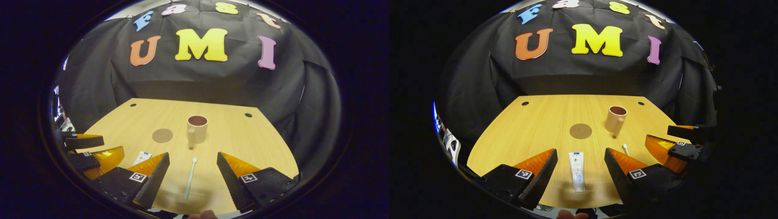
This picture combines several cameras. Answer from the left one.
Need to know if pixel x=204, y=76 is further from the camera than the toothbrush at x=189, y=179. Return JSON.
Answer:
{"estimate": true}
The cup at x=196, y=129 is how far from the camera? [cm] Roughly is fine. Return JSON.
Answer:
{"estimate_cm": 32}
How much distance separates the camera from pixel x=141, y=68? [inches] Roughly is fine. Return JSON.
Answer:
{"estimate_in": 24}
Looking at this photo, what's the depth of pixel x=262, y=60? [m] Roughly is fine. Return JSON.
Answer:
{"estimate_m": 0.43}
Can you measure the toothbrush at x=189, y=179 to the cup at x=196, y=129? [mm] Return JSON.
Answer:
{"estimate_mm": 188}
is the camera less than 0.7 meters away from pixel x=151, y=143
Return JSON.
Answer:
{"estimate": true}
